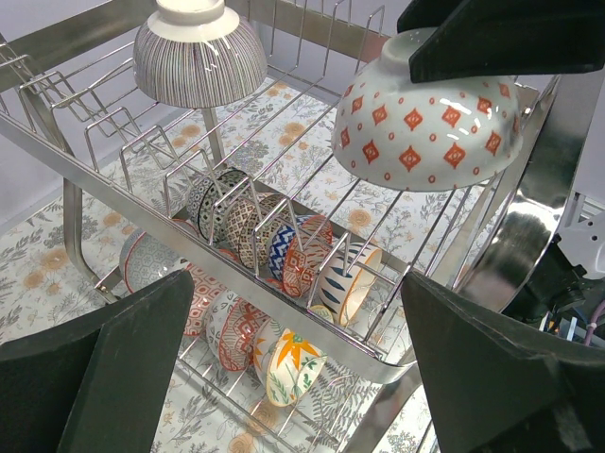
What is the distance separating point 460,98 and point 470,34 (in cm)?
3.0

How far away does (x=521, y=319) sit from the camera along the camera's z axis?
0.539m

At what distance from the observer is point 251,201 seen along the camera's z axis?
1.634 feet

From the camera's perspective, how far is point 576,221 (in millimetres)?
680

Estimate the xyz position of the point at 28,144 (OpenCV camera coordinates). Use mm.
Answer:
(-179, -56, 235)

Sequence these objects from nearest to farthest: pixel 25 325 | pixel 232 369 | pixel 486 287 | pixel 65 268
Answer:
1. pixel 486 287
2. pixel 232 369
3. pixel 25 325
4. pixel 65 268

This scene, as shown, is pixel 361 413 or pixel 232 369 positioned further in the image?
pixel 361 413

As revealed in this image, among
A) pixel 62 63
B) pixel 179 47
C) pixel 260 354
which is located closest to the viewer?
pixel 179 47

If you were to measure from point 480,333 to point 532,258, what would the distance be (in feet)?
0.239

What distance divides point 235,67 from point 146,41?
6.9 centimetres

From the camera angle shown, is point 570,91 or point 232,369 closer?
point 570,91

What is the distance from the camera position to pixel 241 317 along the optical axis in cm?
41.5

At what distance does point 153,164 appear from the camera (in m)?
0.715

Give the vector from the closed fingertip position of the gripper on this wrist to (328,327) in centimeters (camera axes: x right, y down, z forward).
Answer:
(1.4, 2.3, 0.8)

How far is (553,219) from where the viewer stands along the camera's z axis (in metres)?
0.140

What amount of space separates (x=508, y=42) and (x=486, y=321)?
139 mm

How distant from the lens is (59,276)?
567mm

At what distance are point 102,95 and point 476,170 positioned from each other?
0.698 m

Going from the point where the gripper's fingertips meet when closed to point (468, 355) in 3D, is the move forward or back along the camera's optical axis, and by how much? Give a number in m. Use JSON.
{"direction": "back", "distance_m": 0.058}

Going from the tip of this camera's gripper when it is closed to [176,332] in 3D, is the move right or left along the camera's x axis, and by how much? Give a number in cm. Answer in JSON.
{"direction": "left", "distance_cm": 4.2}

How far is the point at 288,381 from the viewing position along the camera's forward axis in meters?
0.444

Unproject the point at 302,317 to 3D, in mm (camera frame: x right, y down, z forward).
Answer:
(-1, 38, 163)

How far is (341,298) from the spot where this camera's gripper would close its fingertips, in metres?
0.296

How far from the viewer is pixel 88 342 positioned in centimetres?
7.8

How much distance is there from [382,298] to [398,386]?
32.7 centimetres

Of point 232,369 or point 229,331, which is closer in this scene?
point 229,331

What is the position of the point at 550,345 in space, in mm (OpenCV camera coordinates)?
(51, 24, 75)
